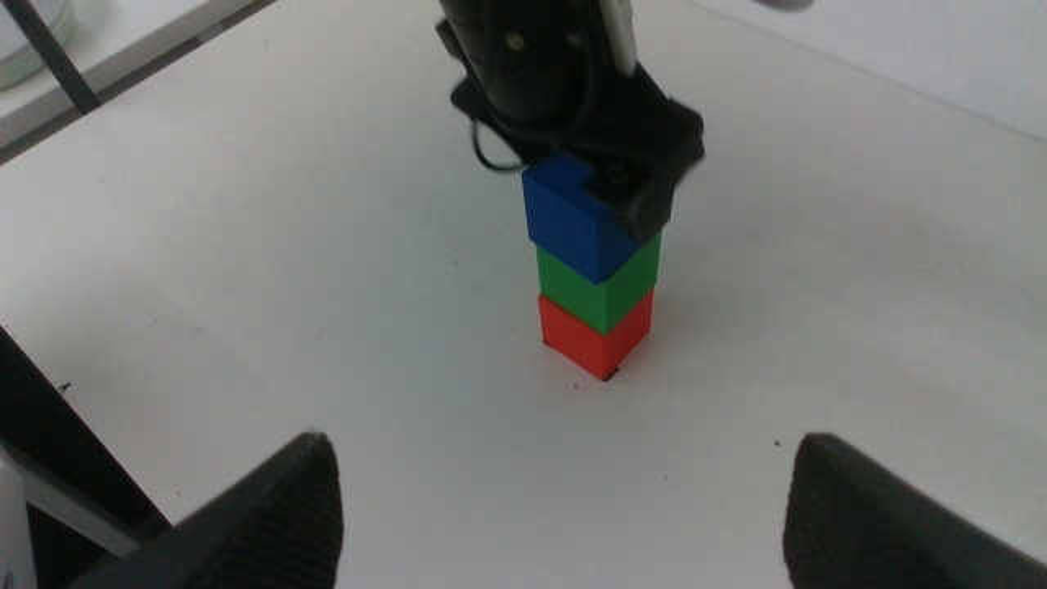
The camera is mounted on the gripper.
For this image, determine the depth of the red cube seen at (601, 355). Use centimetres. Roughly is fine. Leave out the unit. 44
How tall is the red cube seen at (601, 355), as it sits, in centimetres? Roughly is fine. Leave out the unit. 5
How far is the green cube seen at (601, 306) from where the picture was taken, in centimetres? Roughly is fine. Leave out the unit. 40
